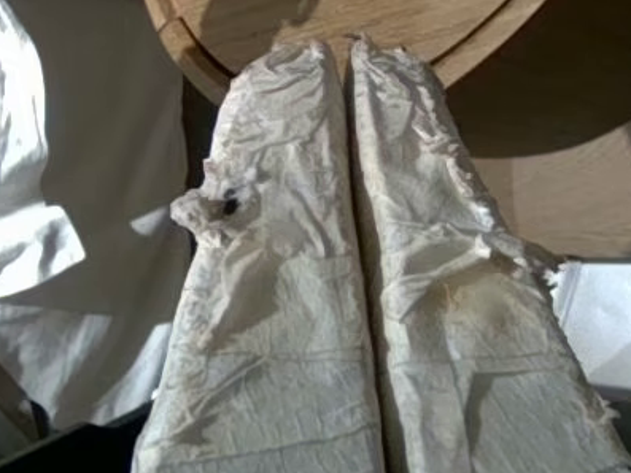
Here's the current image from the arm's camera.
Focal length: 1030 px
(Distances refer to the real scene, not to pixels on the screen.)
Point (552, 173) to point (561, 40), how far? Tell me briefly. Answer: 70 cm
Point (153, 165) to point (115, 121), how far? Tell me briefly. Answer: 6 cm
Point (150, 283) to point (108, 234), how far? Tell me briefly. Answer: 7 cm
